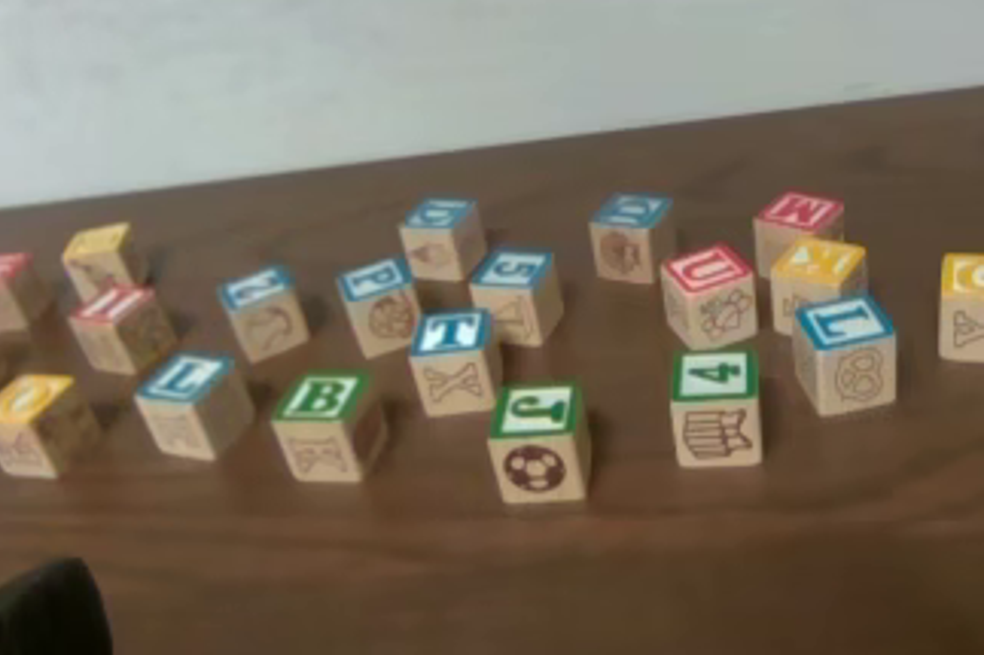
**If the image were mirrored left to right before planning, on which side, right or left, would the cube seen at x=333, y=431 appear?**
right

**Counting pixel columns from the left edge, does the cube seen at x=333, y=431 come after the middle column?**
no

